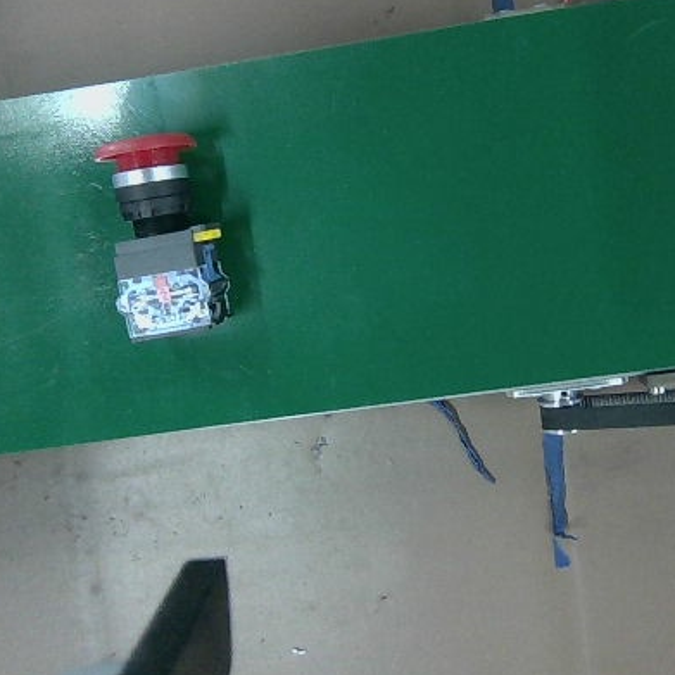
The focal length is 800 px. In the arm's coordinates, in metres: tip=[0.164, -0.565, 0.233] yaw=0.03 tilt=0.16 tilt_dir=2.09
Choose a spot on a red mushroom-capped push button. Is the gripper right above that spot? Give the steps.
Red mushroom-capped push button: pixel (151, 151)
Where the gripper would land: (471, 411)
Gap right in the picture ≈ -0.125 m
Gap up in the picture ≈ 0.119 m
Picture right, in the arm's axes = (cos(yaw), sin(yaw)) = (cos(0.03), sin(0.03)) = (1.000, 0.030)
Picture up, in the arm's axes = (-sin(yaw), cos(yaw)) = (-0.030, 1.000)
Move = gap right × picture right + gap up × picture up = -0.125 × (1.000, 0.030) + 0.119 × (-0.030, 1.000) = (-0.129, 0.115) m
Target = tip + move = (0.164, -0.565) + (-0.129, 0.115) = (0.035, -0.450) m
Distance to move = √((-0.129)² + 0.115²) = 0.173 m
Lined up (within 0.02 m)? 0.173 ≥ 0.02, so no
